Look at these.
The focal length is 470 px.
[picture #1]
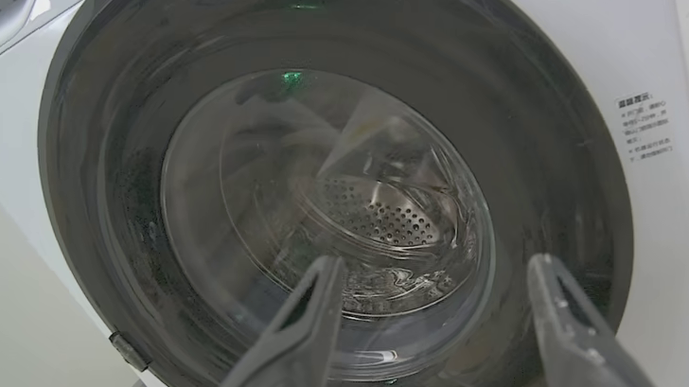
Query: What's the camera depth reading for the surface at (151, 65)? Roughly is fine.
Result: Around 38 cm.
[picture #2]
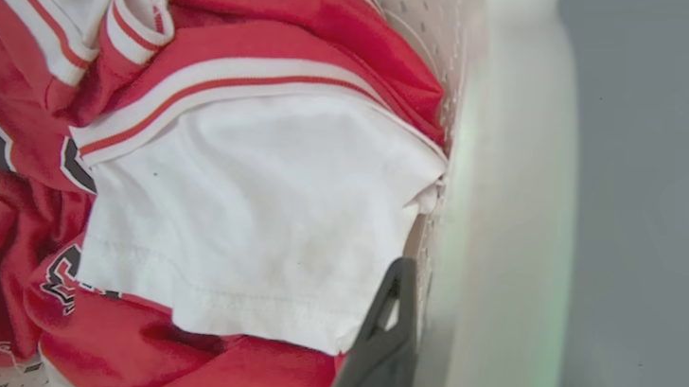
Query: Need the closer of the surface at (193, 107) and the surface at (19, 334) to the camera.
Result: The surface at (193, 107).
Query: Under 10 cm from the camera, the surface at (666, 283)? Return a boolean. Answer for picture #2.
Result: False
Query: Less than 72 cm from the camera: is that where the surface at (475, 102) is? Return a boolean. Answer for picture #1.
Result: True
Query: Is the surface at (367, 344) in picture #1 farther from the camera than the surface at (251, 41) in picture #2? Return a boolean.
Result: True
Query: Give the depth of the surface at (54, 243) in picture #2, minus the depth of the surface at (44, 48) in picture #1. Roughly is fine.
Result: -17 cm.
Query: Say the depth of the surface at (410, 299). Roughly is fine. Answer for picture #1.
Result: Around 47 cm.
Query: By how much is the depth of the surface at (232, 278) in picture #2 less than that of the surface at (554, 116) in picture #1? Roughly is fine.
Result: 8 cm.
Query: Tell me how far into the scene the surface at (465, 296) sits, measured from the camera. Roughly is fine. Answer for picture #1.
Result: Around 41 cm.
